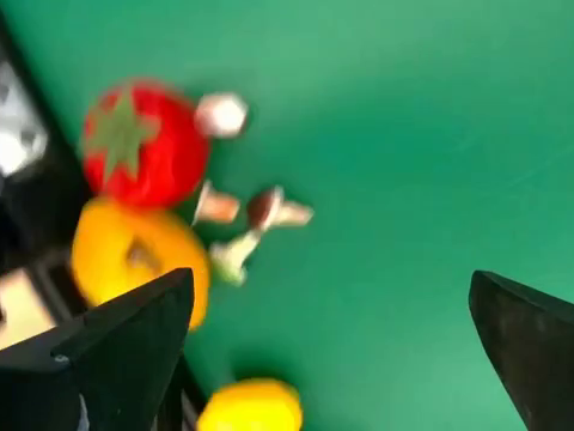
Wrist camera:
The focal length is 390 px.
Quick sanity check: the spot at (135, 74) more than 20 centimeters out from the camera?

yes

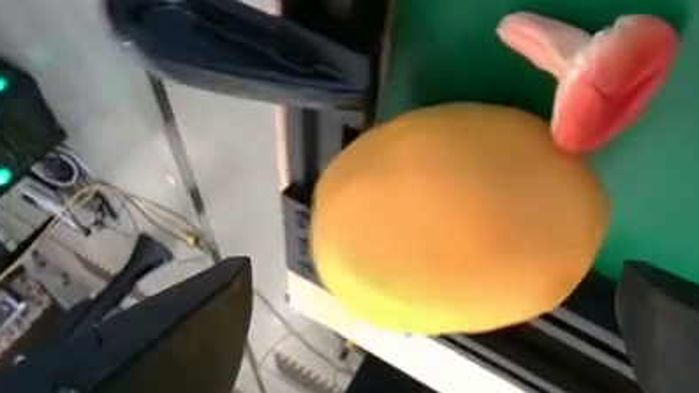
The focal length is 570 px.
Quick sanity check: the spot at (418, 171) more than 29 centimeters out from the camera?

no

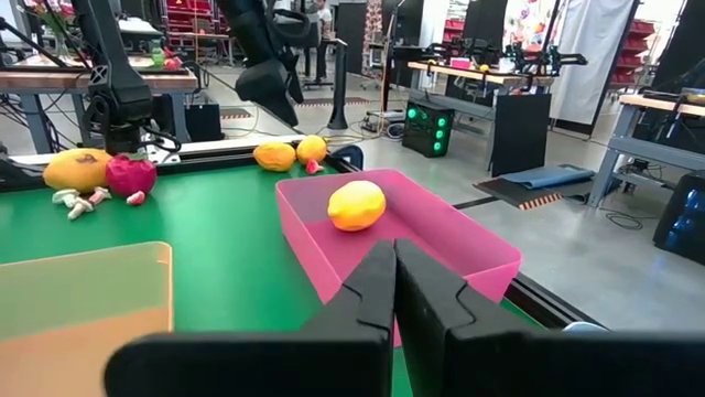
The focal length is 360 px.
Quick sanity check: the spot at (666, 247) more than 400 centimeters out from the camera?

no

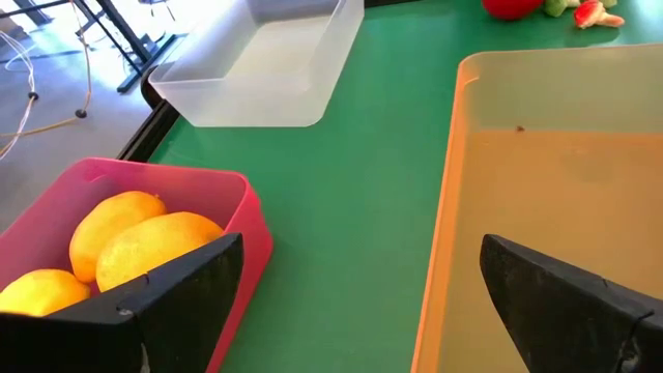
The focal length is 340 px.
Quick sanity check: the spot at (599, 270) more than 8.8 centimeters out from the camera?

yes

